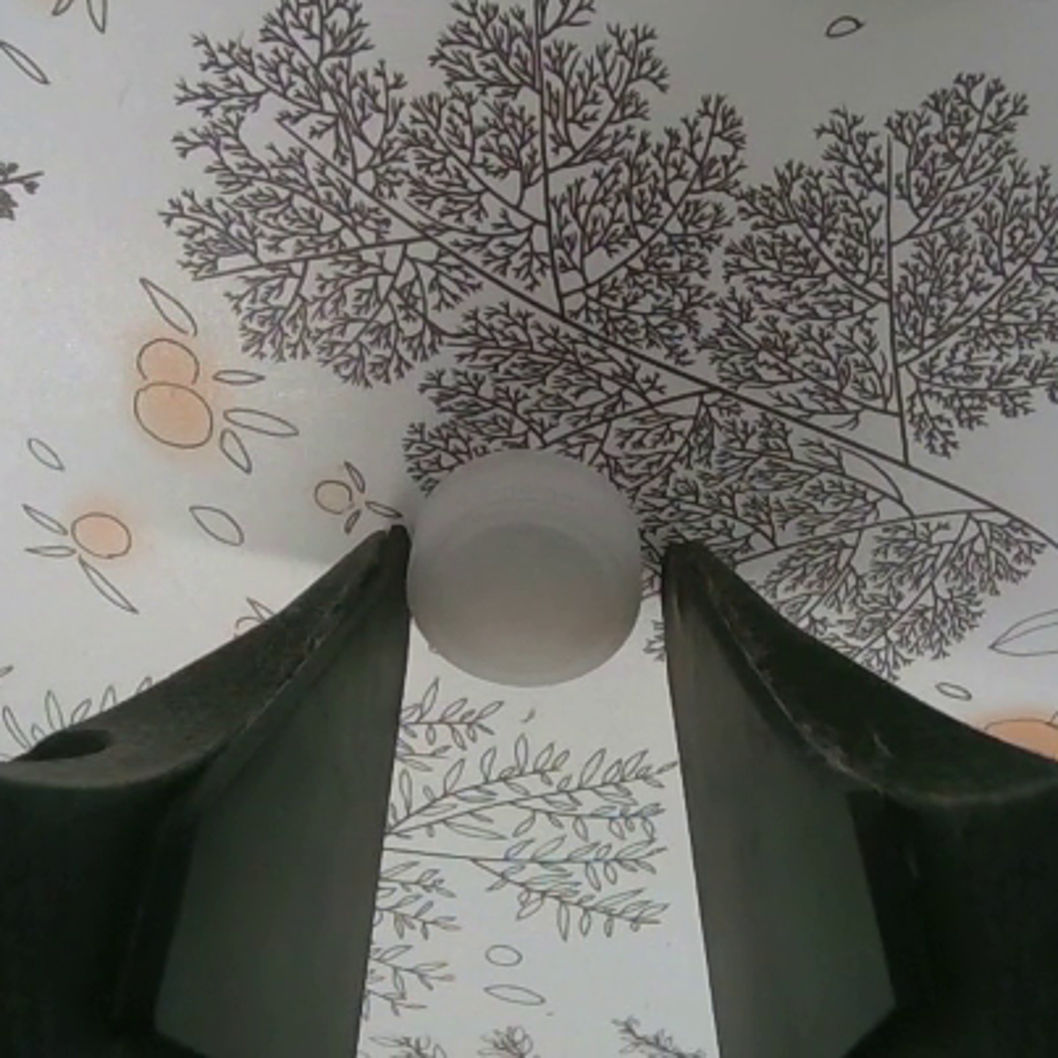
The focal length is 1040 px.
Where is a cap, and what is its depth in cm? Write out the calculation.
Location: (523, 560)
Endpoints: (525, 450), (525, 686)
Size in the image = 686 - 450 = 236 px
Physical size ≈ 3.2 cm
Depth = focal length * physical size / size in the image = 1040 * 3.2 / 236 = 14.1 cm
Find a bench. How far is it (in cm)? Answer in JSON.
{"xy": [95, 192], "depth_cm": 12.8}
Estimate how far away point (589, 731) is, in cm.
16.5
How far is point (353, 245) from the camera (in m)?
0.131
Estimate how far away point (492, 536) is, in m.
0.134
